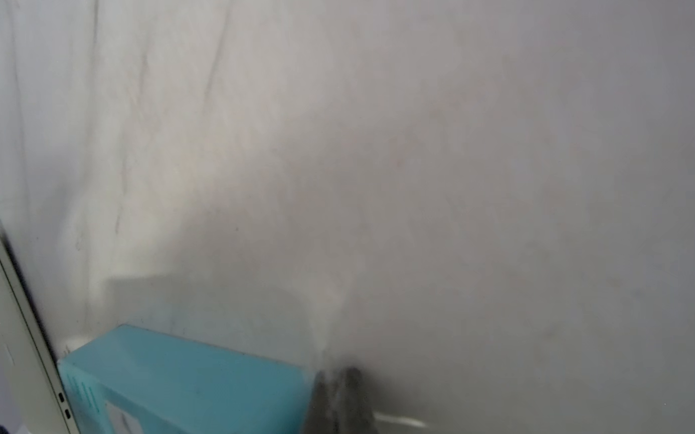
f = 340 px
Of the spot at pixel (464, 131) and the spot at pixel (266, 363), nearest the camera position is the spot at pixel (464, 131).
From the viewpoint of this photo, the spot at pixel (177, 293) is 143 millimetres away.
From where the picture was taken, the spot at pixel (388, 415) is about 96 millimetres away.
The spot at pixel (91, 101) is farther from the camera than the spot at pixel (431, 256) by 67 millimetres.
The distance from the camera to the spot at pixel (406, 322) comes out to 85 millimetres.
